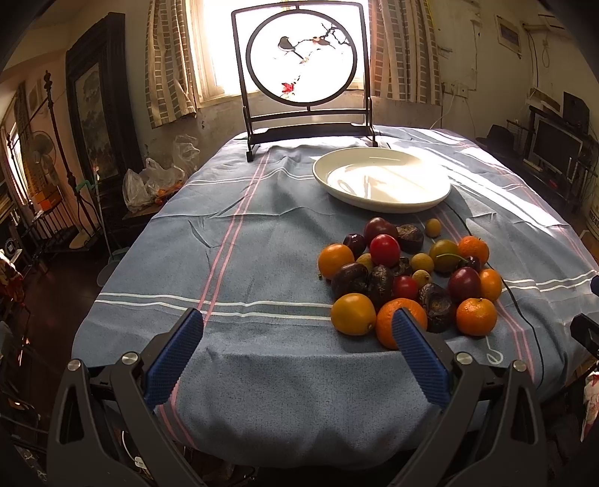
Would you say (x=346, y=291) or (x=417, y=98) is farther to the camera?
(x=417, y=98)

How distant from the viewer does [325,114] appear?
56.3 centimetres

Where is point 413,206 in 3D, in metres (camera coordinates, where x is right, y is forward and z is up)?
(0.160, 0.285, 0.055)

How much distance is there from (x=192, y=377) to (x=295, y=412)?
0.09 m

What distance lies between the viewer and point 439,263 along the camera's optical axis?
8.66 inches

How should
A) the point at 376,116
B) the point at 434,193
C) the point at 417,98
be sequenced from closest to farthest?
the point at 434,193, the point at 417,98, the point at 376,116

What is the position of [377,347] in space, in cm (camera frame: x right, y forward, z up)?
(6.9, 17.4, -8.7)

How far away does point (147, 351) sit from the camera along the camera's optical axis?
6.9 cm

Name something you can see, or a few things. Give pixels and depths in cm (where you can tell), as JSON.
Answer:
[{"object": "dark-framed round bird screen", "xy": [301, 56], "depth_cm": 45.8}, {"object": "orange", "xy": [389, 318]}, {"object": "empty white plate", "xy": [382, 179], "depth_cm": 40.4}]

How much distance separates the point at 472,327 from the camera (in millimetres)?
149

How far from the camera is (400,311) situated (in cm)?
10.3

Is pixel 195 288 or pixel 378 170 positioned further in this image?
pixel 378 170

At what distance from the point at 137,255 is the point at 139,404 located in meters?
0.33

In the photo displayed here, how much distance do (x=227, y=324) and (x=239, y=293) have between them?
1.58 inches

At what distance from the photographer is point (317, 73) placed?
0.49 meters

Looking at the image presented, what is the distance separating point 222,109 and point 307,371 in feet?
4.70

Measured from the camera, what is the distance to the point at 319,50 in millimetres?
448

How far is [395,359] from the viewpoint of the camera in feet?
0.48
